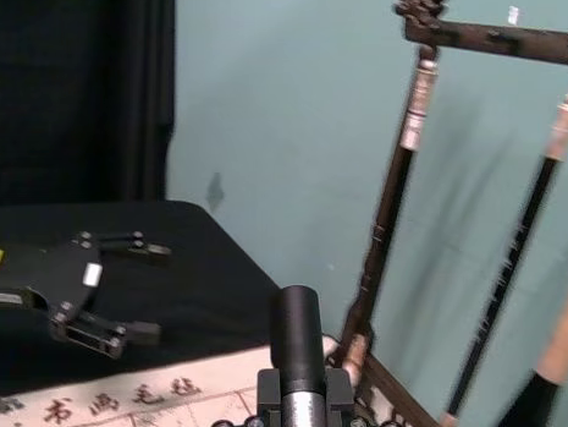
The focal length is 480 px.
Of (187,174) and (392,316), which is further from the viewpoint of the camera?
(187,174)

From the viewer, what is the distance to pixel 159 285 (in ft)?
1.996

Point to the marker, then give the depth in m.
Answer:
(298,335), 0.166 m

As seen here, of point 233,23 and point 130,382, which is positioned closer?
point 130,382

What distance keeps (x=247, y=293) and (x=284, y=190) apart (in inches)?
5.67

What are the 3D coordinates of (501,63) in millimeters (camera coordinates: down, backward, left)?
(-114, -368, -165)

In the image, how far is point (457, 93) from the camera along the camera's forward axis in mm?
403

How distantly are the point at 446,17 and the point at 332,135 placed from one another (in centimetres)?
18.1

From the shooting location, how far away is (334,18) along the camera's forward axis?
0.533 m

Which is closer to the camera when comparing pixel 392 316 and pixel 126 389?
pixel 126 389

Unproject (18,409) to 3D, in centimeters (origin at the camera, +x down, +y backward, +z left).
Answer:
(16.5, -39.4, 22.3)

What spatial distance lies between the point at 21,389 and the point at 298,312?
1.182 ft

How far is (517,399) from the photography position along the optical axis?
225 mm

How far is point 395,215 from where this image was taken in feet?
1.036

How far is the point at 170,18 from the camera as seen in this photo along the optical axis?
890 mm

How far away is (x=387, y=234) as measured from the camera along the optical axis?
12.78 inches

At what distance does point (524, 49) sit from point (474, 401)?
0.291 meters

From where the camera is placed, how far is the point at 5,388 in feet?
1.355
